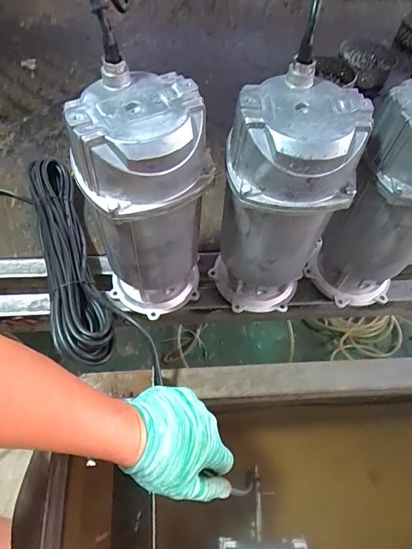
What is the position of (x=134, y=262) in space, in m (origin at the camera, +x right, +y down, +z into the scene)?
(-0.082, -0.014, 0.447)

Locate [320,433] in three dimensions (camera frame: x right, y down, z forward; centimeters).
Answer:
(19.1, 26.6, 64.9)

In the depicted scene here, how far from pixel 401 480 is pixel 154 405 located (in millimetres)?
444

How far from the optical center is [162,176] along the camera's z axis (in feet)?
1.113

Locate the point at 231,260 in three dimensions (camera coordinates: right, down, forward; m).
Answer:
(0.034, -0.018, 0.510)

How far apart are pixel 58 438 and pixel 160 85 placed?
0.314m

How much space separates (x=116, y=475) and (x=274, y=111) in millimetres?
417

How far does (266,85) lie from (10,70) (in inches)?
32.22

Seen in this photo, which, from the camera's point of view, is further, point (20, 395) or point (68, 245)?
point (68, 245)

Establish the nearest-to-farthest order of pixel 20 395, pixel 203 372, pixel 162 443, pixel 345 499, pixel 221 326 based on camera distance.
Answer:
1. pixel 20 395
2. pixel 162 443
3. pixel 203 372
4. pixel 345 499
5. pixel 221 326

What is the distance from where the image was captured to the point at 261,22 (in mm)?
1131

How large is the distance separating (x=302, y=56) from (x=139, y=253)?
0.250 meters

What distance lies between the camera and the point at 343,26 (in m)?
1.191

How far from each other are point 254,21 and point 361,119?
97.4 cm

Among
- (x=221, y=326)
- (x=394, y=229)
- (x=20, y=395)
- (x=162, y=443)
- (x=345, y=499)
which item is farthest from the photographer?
(x=221, y=326)

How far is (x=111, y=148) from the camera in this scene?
31.6 centimetres

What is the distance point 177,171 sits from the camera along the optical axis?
344 mm

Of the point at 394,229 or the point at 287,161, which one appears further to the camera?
the point at 394,229

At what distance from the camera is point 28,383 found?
10.49 inches

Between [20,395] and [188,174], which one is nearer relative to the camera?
[20,395]

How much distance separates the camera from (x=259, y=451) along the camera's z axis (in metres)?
0.632

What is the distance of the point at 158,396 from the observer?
1.418 feet

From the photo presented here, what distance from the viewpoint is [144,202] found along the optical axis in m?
0.356
